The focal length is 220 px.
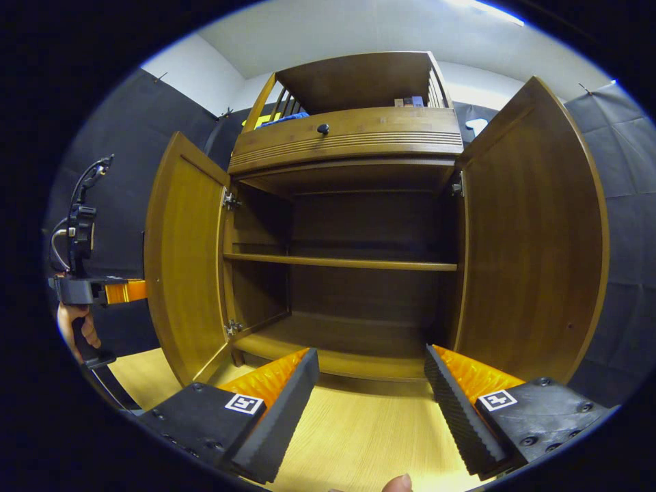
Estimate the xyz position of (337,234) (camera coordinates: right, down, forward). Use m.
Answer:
(0.030, -0.042, 0.726)

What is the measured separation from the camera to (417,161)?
36.0 cm

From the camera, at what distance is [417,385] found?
0.421m

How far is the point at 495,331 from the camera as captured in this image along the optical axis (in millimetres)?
184

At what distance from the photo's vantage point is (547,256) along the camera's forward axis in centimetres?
11.1

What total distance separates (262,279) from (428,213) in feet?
1.890

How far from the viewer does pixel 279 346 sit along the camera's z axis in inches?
20.16

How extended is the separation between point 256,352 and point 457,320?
466mm

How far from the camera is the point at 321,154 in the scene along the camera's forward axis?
41.3 centimetres

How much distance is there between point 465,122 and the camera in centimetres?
76.3

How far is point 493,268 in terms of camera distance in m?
0.212

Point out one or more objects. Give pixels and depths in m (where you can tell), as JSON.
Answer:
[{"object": "brown wooden shoe cabinet", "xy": [346, 140], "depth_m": 0.398}, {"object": "bare inner shelf", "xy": [339, 263], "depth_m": 0.409}, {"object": "light wooden floor", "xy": [366, 444]}]

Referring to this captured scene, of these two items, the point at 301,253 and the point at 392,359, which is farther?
the point at 301,253

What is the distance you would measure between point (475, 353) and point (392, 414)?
10.53 inches

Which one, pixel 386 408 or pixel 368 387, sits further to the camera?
pixel 368 387

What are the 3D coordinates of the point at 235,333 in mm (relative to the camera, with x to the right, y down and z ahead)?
(-262, 260, 514)

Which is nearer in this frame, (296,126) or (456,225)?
(456,225)

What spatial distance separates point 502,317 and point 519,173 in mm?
182
